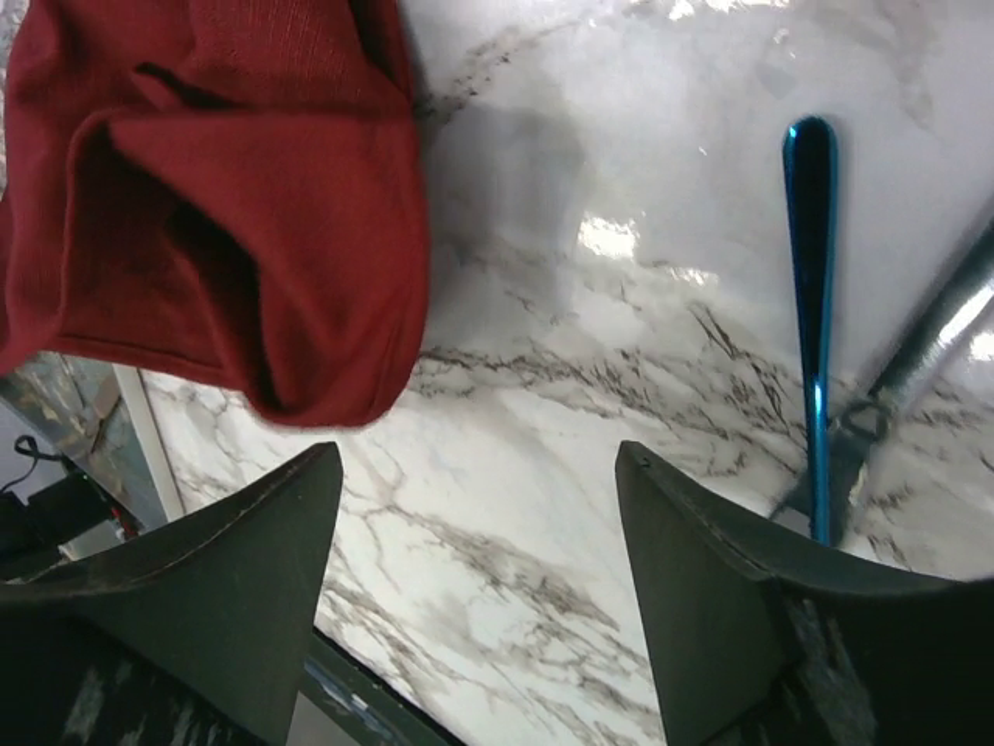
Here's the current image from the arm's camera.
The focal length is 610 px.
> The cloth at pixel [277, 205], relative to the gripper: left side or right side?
left
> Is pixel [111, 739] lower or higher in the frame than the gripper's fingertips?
lower
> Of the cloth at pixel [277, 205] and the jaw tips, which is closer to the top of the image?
the cloth at pixel [277, 205]
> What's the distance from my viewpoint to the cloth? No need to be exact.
approx. 17 centimetres
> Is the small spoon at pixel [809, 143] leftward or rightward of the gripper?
right
